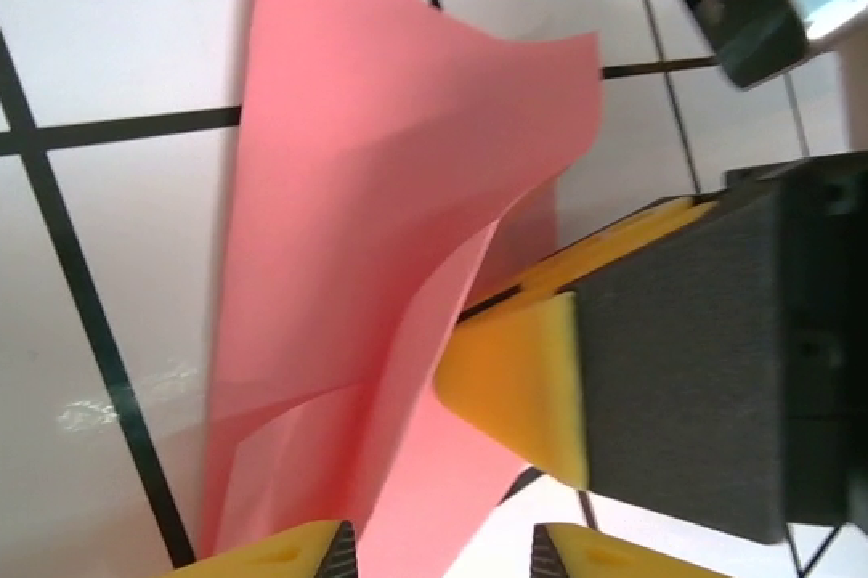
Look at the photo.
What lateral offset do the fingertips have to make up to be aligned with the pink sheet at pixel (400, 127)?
Roughly 10 mm to the left.
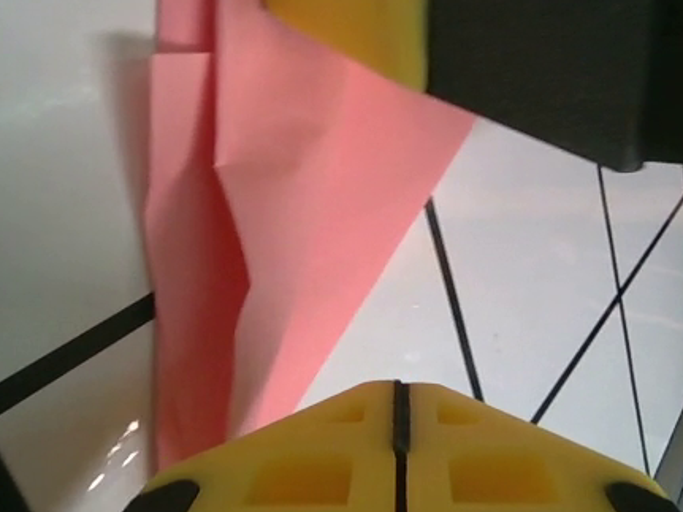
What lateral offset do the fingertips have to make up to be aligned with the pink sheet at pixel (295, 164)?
Roughly 20 mm to the left.
